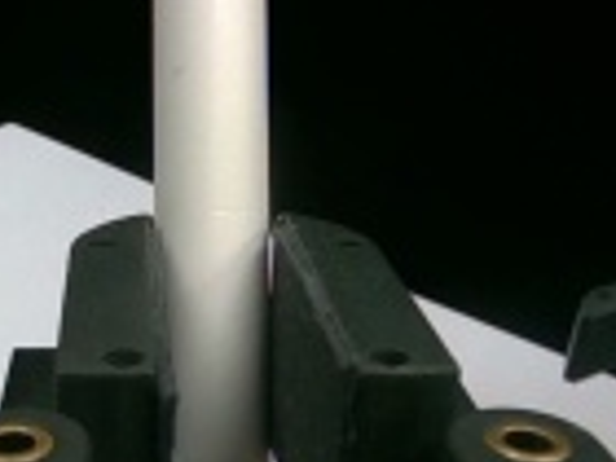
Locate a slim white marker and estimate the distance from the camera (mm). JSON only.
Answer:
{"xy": [209, 257], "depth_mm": 109}

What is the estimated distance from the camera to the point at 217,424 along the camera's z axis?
0.349 feet

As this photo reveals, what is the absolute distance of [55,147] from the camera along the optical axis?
1.866 feet

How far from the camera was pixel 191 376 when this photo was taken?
109 millimetres

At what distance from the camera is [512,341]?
480 mm

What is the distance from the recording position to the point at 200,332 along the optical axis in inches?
4.33

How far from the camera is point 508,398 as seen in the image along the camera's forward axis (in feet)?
1.437

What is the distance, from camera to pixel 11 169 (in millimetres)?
536
